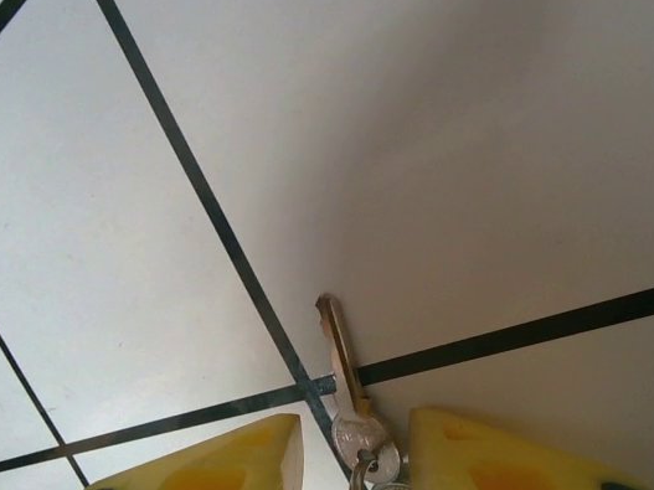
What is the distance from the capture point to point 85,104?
0.346 feet

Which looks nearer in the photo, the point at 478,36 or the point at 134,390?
the point at 478,36

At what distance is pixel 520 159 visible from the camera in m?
0.071

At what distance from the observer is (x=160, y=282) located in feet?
0.366

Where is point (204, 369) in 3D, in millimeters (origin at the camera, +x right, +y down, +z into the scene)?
(-28, 29, 114)

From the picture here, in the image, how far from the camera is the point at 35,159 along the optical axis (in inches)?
4.64

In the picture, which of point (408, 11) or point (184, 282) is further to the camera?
point (184, 282)

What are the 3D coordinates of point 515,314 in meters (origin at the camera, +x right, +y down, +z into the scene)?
(0.030, 0.011, 0.078)

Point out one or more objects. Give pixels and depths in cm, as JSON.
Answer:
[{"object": "key", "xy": [341, 357], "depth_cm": 9.3}]

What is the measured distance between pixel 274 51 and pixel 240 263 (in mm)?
41

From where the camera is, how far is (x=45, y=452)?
0.525 ft

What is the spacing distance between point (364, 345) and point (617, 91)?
5.8 centimetres

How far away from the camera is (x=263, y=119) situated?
0.288 feet

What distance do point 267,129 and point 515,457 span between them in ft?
0.219

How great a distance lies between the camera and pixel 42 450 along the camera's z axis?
0.160 metres

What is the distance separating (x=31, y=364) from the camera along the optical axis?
14.7cm

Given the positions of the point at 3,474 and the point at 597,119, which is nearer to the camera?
the point at 597,119
